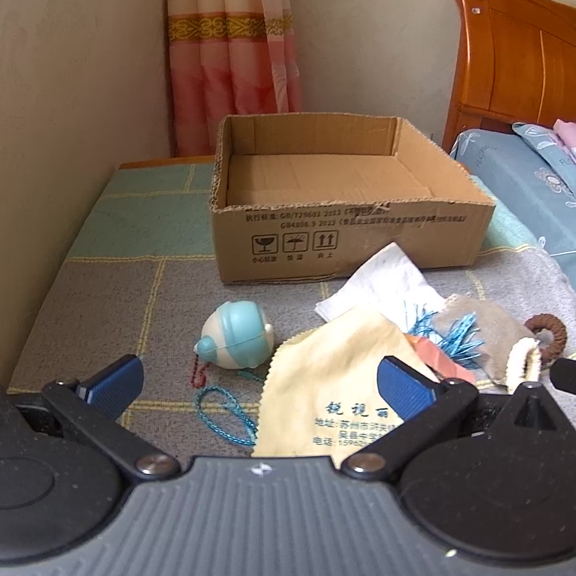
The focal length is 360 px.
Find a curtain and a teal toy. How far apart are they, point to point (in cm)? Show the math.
Curtain: pixel (231, 46), depth ~ 71.1 cm
Teal toy: pixel (233, 335), depth ~ 22.1 cm
Gap in the image plane ~ 56.6 cm
Depth gap = 71.1 - 22.1 = 49.0 cm
Total distance = sqrt(gap in the image plane**2 + depth gap**2) = sqrt(56.6**2 + 49.0**2) = 74.9 cm
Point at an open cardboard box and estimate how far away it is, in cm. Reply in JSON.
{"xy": [342, 243], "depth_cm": 28.5}
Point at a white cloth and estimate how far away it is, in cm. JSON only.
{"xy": [380, 277], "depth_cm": 29.4}
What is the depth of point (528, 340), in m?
0.213
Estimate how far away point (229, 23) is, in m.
0.674
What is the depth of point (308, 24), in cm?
98.5
